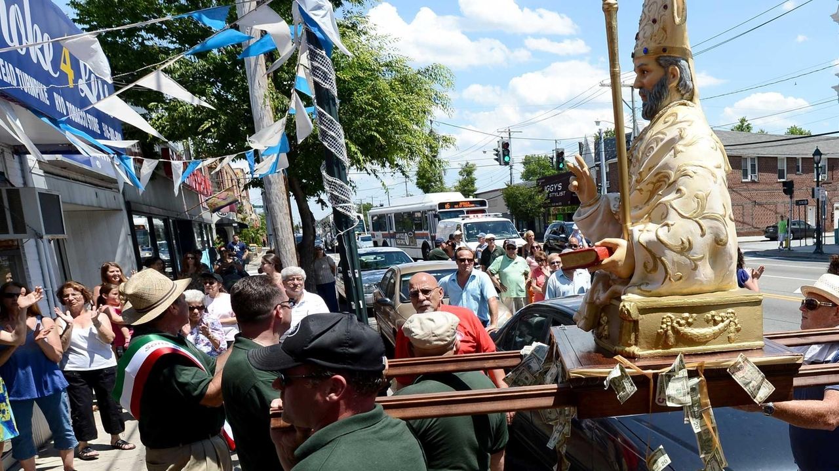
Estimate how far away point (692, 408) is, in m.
1.635
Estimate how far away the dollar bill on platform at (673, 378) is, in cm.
163.5
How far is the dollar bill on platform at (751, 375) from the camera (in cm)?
162.1
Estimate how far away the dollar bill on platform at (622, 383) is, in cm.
160.3
